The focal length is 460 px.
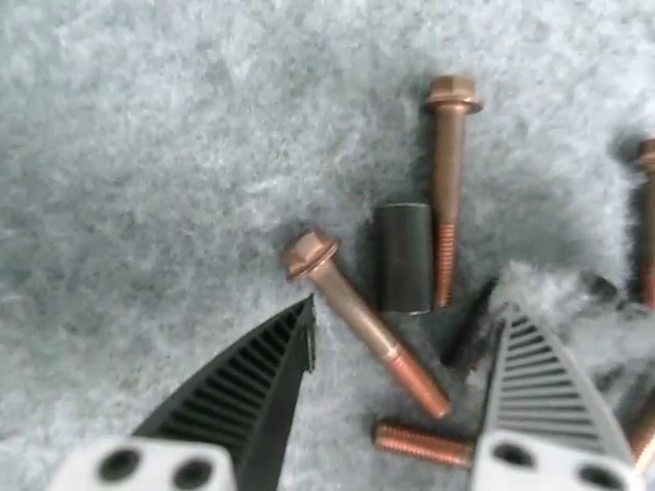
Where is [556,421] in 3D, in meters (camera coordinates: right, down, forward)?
(0.035, 0.027, 0.071)

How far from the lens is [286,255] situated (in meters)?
0.137

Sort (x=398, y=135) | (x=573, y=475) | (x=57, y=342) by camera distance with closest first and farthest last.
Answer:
(x=573, y=475) → (x=57, y=342) → (x=398, y=135)

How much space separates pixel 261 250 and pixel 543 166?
103 millimetres

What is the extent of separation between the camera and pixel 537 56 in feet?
0.539

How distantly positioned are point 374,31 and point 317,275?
8.4cm

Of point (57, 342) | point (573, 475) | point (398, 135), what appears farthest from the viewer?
point (398, 135)

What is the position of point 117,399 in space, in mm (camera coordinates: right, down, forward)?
(-61, 45, 134)

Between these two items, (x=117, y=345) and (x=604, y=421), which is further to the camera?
(x=117, y=345)

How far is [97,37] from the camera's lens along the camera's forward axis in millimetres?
138

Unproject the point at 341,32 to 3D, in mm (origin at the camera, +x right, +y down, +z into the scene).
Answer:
(4, -69, 151)

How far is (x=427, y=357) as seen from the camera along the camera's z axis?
15.1cm

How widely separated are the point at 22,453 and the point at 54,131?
0.301 ft

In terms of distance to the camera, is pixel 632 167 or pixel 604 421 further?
pixel 632 167

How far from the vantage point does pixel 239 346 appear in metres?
0.108

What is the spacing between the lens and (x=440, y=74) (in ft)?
0.515

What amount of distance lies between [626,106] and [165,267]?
6.76 inches

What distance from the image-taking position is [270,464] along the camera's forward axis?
0.094 metres

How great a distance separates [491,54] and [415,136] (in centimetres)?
4.2

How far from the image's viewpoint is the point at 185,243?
13.9 cm

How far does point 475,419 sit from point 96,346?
0.121 meters

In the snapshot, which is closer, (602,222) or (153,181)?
(153,181)

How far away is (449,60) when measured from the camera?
0.158 metres
